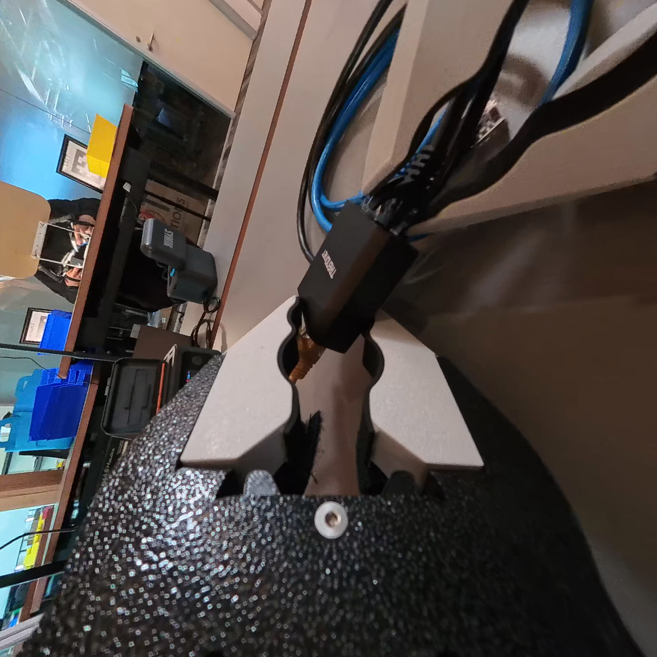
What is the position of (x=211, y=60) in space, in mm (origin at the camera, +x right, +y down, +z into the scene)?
(-1322, -3042, 3128)

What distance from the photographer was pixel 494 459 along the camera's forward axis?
6.4cm

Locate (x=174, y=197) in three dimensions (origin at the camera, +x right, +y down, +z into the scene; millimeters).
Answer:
(-1837, -1559, 3293)

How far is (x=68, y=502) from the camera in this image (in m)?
1.355

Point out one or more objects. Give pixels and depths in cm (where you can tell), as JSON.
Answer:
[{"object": "cardboard box", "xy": [167, 209]}, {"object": "framed sign", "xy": [76, 167], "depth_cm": 177.9}, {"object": "black switch", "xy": [332, 265], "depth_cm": 11.6}, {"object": "black case", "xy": [113, 462]}, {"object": "grey power pack", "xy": [167, 242], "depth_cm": 32.9}]

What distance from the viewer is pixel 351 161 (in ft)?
0.642

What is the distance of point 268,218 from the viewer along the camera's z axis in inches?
11.22

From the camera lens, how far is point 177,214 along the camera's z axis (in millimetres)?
3347

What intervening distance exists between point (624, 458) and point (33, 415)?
1.881 metres

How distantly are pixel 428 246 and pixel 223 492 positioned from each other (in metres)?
0.127

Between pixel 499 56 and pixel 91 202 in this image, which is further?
pixel 91 202

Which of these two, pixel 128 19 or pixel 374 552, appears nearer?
pixel 374 552

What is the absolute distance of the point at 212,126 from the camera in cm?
331.7

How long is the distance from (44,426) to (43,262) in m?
0.756

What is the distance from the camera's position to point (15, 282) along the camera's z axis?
101.44 inches

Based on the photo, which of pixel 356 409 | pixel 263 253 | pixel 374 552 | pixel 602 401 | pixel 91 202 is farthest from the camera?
pixel 91 202

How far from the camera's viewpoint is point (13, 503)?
188.4 cm
